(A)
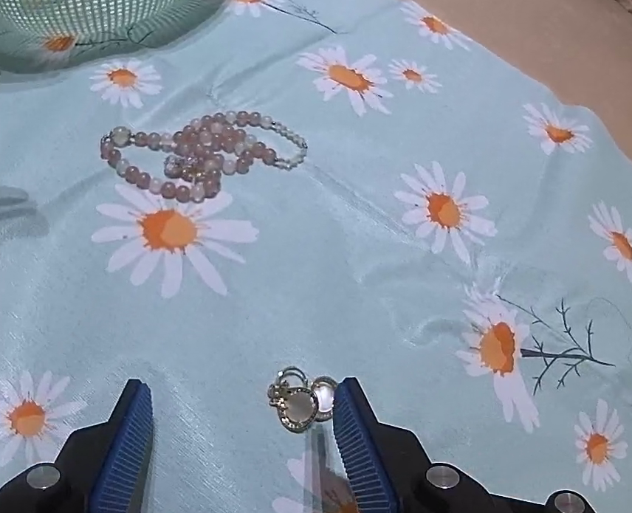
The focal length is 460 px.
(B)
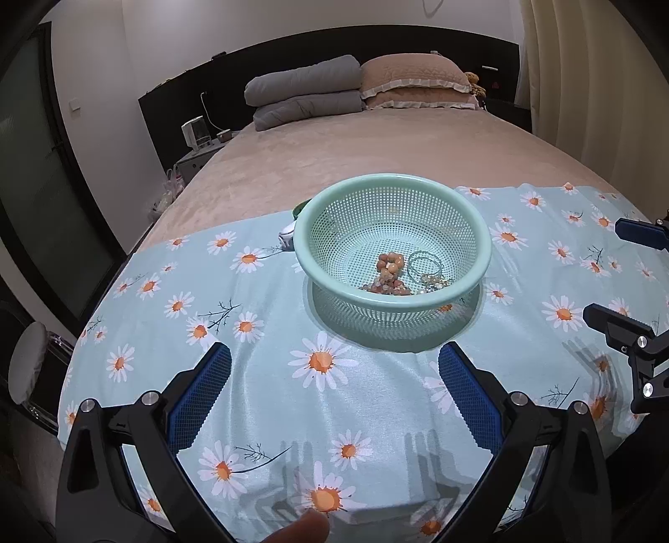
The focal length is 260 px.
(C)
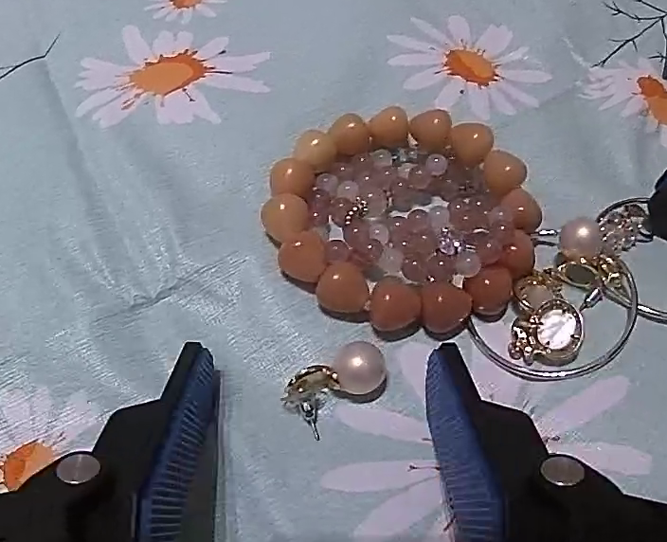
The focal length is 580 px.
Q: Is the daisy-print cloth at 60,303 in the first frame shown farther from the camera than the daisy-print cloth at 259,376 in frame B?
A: no
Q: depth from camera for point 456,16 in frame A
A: about 0.361 metres
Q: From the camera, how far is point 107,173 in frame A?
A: about 0.180 metres
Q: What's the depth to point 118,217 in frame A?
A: about 0.170 metres
